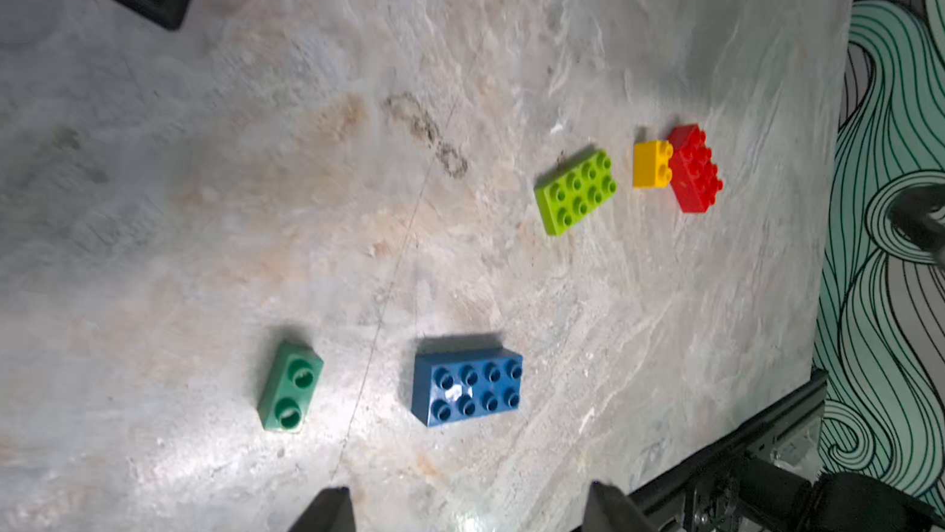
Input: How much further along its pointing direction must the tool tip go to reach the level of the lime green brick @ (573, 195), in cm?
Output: 19.6 cm
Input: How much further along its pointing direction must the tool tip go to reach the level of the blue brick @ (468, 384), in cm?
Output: 11.0 cm
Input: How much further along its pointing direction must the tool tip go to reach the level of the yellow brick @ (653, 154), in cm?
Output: 24.4 cm
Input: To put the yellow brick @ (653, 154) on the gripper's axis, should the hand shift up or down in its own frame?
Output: up
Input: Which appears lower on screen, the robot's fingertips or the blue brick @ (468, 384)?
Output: the robot's fingertips
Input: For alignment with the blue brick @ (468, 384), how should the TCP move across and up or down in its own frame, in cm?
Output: 0.1 cm to the right; 6.1 cm down
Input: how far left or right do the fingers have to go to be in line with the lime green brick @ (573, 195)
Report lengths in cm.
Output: 6.9 cm to the right
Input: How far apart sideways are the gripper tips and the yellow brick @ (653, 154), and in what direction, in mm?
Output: 138 mm to the right
